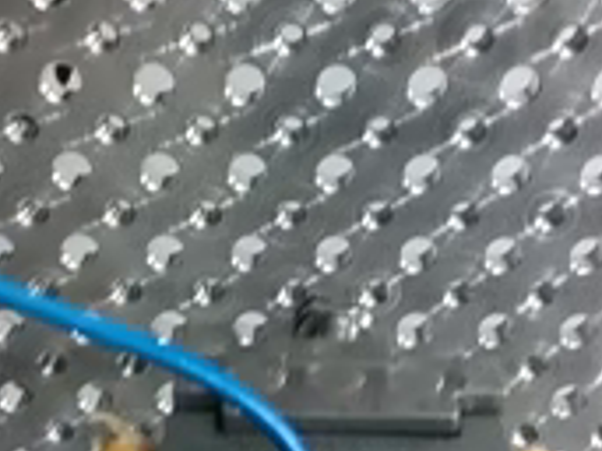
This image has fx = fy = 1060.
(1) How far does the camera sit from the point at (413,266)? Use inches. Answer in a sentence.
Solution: The distance from the camera to the point at (413,266) is 9.9 inches.
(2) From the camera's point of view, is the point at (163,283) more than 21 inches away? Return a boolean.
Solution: False
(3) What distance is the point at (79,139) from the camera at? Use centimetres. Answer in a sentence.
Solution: The camera sees the point at (79,139) at a depth of 24.1 centimetres.
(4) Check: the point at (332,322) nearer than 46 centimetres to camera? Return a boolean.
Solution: True
